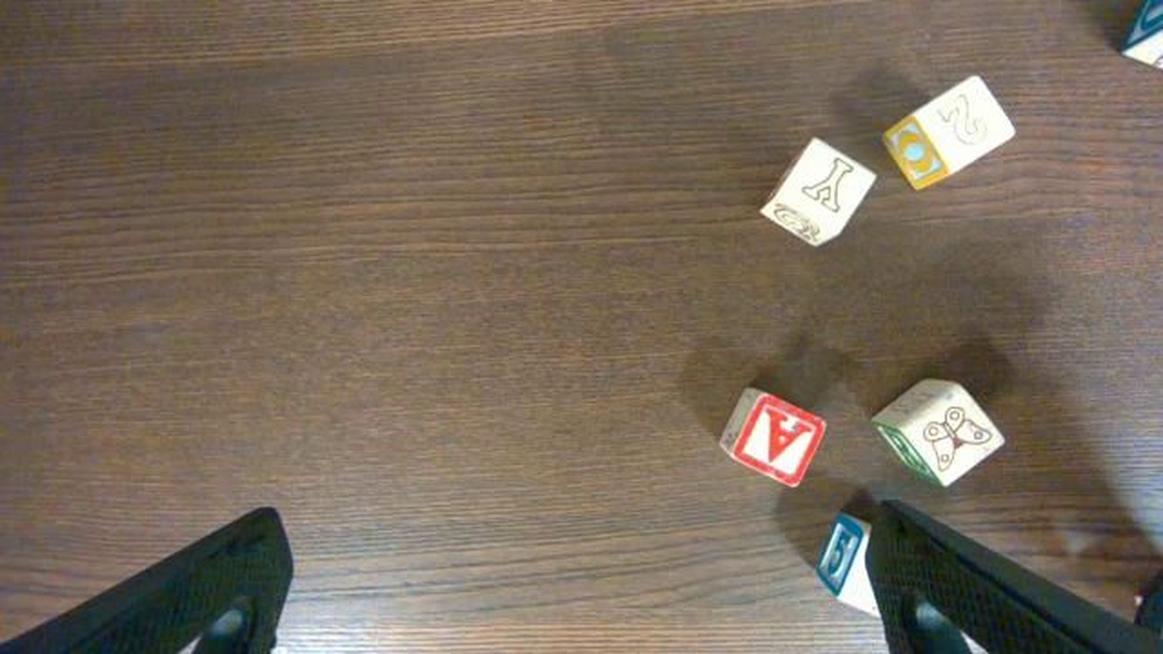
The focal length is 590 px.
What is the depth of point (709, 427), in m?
0.27
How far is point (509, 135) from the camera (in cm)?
28.4
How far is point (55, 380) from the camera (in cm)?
29.3
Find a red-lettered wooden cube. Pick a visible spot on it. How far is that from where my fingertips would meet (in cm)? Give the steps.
Where the fingertips would meet: pixel (576, 537), depth: about 9.5 cm
Red-lettered wooden cube: pixel (773, 435), depth: about 24.0 cm
Forward = object depth - fingertip depth = 24.0 - 9.5 = 14.5 cm
Right of the fingertips: about 7.8 cm
Down from the fingertips: about 1.0 cm
Distance = sqrt(forward^2 + right^2 + down^2) = sqrt(14.5^2 + 7.8^2 + 1.0^2) = 16.5 cm
